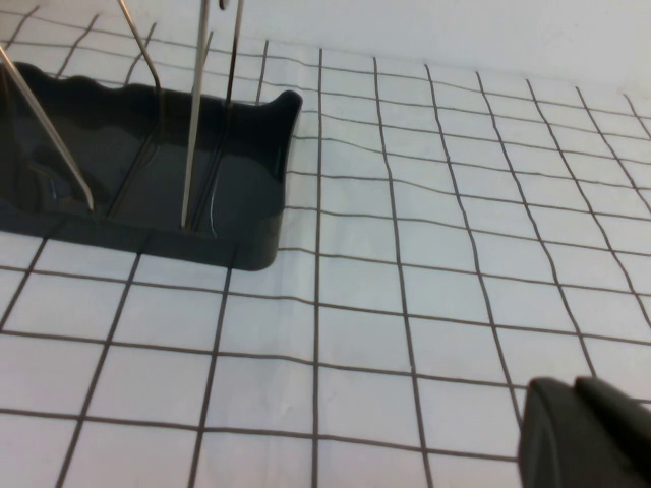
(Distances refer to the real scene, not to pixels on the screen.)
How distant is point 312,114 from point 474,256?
6.94 inches

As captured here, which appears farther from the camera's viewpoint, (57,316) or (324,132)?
(324,132)

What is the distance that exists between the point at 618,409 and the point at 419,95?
45.8cm

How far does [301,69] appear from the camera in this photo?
52.7 cm

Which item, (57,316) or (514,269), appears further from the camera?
(514,269)

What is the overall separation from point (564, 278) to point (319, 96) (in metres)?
0.24

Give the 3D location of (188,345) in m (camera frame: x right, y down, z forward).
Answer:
(-0.065, 0.042, 0.296)

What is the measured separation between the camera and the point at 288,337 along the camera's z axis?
0.31 m

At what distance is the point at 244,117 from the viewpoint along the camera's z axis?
1.413 feet

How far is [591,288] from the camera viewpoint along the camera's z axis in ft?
1.24

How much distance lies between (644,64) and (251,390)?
50.8 cm

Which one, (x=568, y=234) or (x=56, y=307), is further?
(x=568, y=234)

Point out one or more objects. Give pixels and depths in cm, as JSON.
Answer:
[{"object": "rack", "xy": [143, 173], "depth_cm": 39.3}]

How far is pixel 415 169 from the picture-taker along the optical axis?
442mm

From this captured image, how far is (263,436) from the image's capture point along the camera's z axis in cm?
26.7

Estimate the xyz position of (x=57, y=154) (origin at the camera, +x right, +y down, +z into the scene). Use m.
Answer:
(-0.164, -0.064, 0.384)

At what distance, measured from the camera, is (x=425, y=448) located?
0.908 ft

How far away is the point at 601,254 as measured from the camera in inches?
15.93
